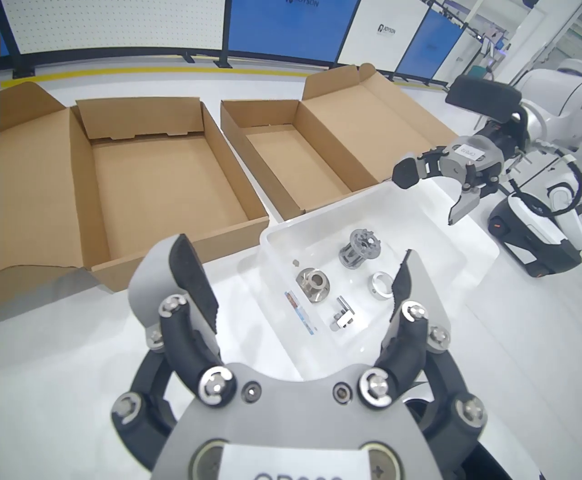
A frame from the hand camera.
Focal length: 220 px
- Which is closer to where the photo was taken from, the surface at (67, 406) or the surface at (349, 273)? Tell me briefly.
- The surface at (67, 406).
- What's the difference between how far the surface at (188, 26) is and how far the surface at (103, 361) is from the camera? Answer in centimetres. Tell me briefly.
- Roughly 110.1 cm.
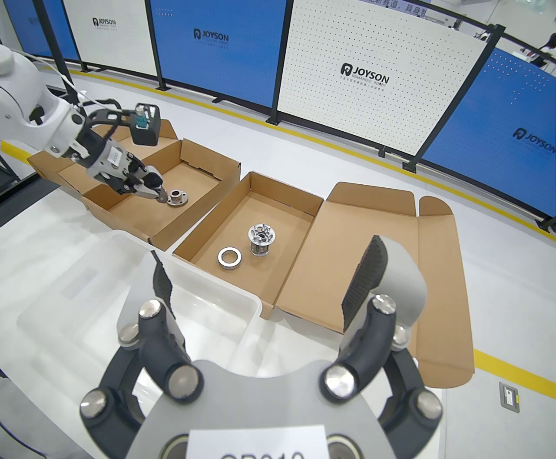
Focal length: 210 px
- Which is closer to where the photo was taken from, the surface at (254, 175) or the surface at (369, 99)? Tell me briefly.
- The surface at (254, 175).
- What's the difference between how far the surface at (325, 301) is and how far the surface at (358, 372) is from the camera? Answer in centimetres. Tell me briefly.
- Roughly 27.3 cm.
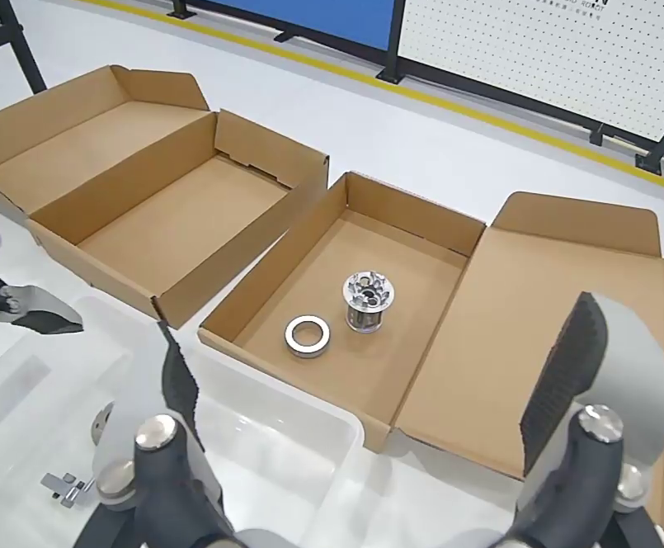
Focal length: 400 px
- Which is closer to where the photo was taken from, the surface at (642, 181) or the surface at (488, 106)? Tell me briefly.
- The surface at (642, 181).
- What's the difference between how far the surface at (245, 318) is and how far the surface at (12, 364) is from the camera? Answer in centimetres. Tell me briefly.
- Roughly 11.1 cm.
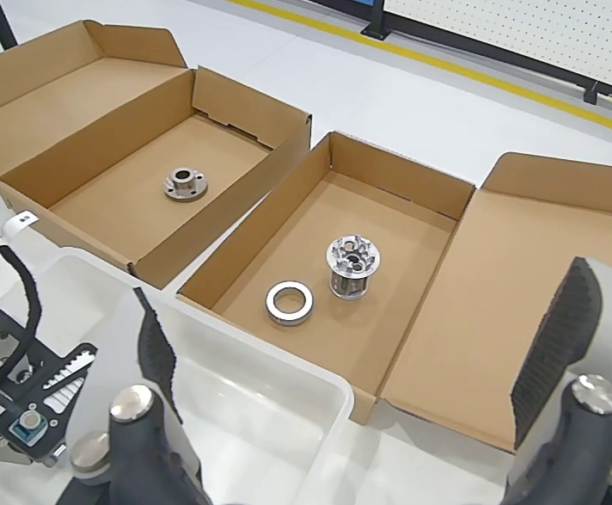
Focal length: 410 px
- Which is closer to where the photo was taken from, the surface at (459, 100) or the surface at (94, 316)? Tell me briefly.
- The surface at (94, 316).
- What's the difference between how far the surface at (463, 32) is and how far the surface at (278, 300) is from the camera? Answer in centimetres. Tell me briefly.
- Roughly 120.7 cm.
